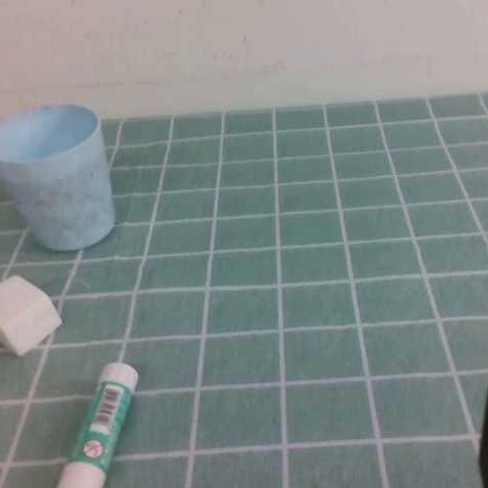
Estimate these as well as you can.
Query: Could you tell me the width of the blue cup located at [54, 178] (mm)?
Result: approx. 68 mm
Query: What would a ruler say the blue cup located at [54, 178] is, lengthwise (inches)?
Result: approx. 4.0 in
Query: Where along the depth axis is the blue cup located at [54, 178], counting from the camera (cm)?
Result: approx. 40.2 cm
